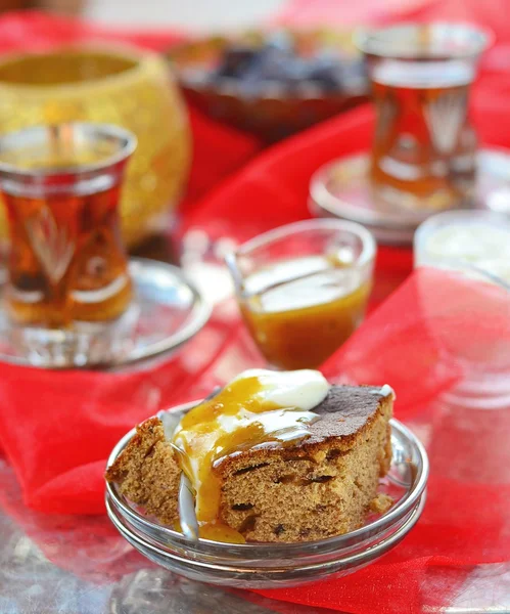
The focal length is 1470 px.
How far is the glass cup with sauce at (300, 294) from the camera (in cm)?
56.0
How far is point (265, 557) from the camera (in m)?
0.442
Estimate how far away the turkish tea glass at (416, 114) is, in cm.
65.5
